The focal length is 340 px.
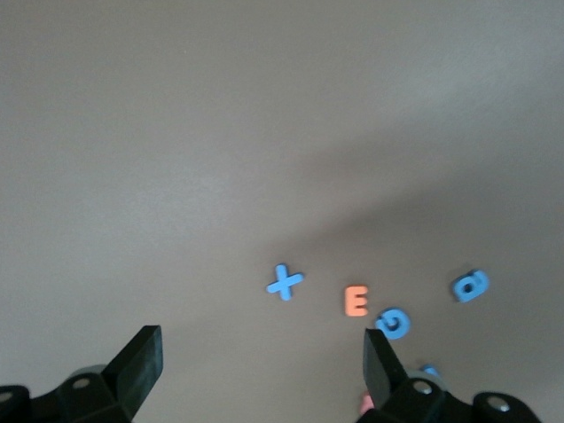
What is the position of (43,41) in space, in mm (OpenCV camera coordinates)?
(-238, -171, 346)

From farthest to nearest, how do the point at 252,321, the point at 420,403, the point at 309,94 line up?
the point at 252,321
the point at 309,94
the point at 420,403

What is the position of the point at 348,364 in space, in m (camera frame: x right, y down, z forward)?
(0.073, 0.165, 0.369)

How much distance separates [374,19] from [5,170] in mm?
407

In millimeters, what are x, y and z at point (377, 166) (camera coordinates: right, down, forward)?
(97, -46, 348)

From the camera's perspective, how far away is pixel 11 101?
35.2 cm

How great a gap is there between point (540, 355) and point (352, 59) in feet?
1.209

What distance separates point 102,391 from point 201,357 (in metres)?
0.294

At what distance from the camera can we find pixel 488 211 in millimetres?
348

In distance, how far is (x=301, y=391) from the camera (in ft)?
1.224

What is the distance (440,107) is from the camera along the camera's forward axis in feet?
1.117

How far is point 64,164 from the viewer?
1.170 feet

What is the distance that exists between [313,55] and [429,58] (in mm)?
114

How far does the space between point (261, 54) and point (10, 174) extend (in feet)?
0.948

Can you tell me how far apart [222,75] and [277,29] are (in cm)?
7.0

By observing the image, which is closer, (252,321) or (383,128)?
(383,128)

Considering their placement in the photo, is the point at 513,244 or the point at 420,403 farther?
the point at 513,244

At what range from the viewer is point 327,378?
14.60 inches

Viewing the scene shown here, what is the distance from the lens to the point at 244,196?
0.355m

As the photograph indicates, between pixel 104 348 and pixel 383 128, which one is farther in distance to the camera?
pixel 104 348

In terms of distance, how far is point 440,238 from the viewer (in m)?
0.353

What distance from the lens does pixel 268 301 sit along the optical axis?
1.198ft

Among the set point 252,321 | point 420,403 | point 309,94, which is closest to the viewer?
point 420,403
